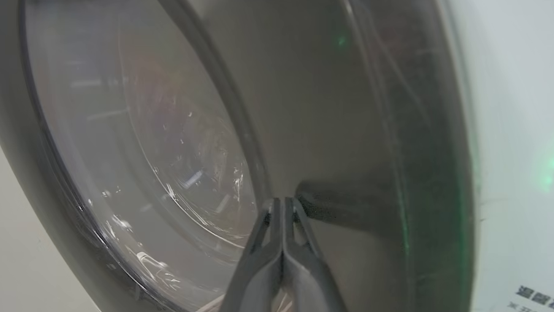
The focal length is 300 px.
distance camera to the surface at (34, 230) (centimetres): 81
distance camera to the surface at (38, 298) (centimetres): 63
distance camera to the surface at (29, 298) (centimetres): 63
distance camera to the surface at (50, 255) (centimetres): 74
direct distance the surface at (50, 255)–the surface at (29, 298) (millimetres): 125
